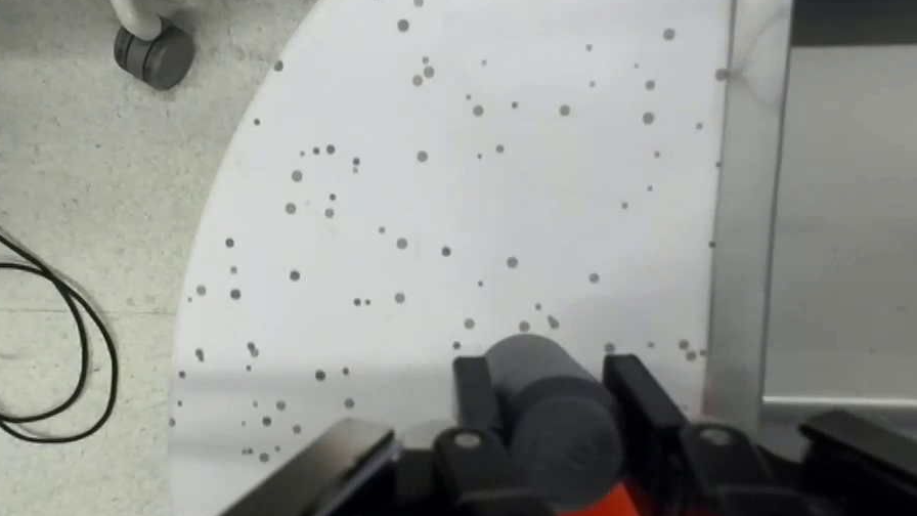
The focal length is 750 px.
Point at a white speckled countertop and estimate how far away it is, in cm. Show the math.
Pixel: (431, 206)
Endpoints: (194, 245), (709, 245)
Size in the image = 709 − 194 = 515 px
Actual size ≈ 14.8 cm
Distance from the camera = focal length × actual size ÷ size in the image = 750 × 14.8 ÷ 515 = 21.6 cm
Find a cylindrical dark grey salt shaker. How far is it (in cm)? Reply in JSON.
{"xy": [568, 452], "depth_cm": 15.0}
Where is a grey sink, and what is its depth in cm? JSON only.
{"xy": [880, 293], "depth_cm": 26.6}
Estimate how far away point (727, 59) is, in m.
0.199
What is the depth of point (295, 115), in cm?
21.4
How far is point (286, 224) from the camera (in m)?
0.220
